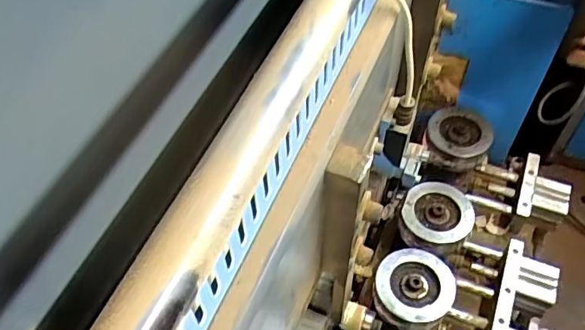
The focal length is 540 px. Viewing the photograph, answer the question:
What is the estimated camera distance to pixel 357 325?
47.7 cm

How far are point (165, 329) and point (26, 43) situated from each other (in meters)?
0.29

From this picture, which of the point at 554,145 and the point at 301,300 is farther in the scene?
the point at 554,145

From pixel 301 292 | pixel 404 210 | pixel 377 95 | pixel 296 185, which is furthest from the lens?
pixel 404 210

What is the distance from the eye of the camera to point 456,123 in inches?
24.57

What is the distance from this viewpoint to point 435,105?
706 millimetres

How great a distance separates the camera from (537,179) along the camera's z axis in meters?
0.65

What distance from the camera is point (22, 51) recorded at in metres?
0.36

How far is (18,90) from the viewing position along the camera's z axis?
38.8 cm

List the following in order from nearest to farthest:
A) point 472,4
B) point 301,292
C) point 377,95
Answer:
point 301,292 → point 377,95 → point 472,4

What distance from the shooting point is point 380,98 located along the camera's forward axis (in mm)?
470

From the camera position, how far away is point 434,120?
625 millimetres

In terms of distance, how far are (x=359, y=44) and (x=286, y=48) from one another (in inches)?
7.23

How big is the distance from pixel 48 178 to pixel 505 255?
472 millimetres

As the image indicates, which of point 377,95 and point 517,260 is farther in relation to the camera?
point 517,260

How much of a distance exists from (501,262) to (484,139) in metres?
0.14

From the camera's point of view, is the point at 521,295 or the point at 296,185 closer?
the point at 296,185

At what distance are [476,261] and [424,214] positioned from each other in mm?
114

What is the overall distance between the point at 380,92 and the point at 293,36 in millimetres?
288

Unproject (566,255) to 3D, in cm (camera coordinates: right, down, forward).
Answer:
(40.0, 13.2, 79.0)

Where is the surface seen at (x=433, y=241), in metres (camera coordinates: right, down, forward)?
(0.140, 0.076, 0.538)

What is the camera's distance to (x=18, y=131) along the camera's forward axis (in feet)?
1.35

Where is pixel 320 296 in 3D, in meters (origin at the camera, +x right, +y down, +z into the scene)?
(0.024, 0.113, 0.467)
